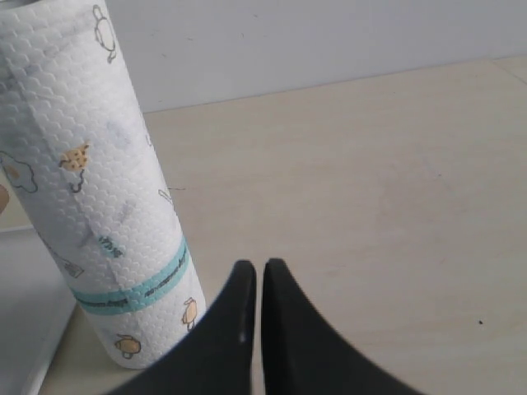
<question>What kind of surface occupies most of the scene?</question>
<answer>A light wood-toned tabletop.</answer>
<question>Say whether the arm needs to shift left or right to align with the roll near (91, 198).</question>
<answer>left</answer>
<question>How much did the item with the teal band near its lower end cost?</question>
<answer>The photo does not show its price, so the cost cannot be determined.</answer>
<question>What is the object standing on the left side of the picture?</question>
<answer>It is a roll of white paper towels with a printed pattern.</answer>
